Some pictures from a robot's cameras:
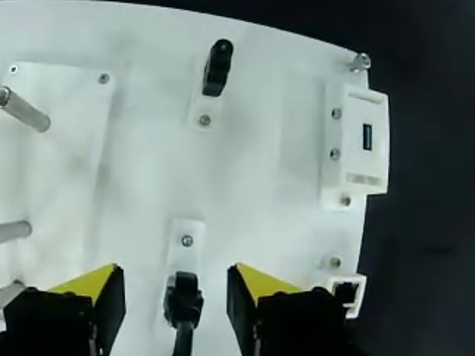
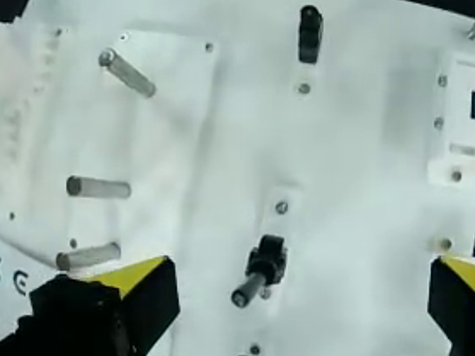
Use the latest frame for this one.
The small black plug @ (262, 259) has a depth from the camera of 126mm.
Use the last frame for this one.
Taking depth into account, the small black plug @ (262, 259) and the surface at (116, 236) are 80mm apart.
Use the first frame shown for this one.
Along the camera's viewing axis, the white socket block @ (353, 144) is 130mm out.
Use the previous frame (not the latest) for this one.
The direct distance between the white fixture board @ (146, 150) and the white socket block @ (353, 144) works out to 91mm.
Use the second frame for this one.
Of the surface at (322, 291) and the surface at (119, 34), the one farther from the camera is the surface at (119, 34).
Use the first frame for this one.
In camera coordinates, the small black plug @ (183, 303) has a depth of 102mm.
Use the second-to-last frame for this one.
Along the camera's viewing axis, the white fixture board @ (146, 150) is 131mm out.
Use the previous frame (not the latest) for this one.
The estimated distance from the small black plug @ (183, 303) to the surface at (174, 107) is 83mm.
